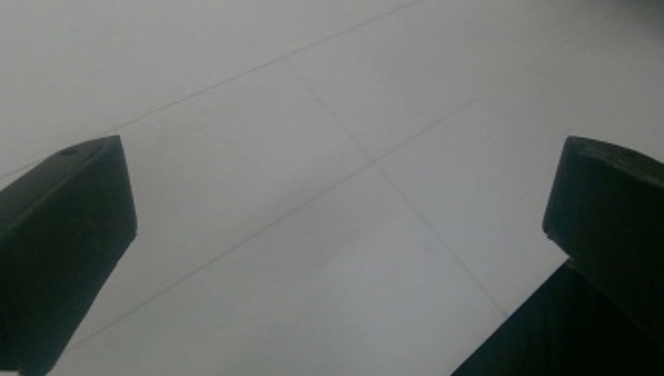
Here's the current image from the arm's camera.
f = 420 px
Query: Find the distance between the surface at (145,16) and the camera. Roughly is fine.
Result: ~26 cm
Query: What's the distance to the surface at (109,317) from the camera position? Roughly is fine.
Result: ~17 cm
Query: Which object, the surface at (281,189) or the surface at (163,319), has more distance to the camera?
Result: The surface at (281,189)
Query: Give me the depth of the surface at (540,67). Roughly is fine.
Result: ~31 cm
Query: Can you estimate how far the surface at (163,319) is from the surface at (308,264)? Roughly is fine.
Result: ~7 cm
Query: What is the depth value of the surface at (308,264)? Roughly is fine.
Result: ~21 cm
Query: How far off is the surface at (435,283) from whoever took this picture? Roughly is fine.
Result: ~22 cm
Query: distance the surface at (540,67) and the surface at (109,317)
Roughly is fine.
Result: ~32 cm
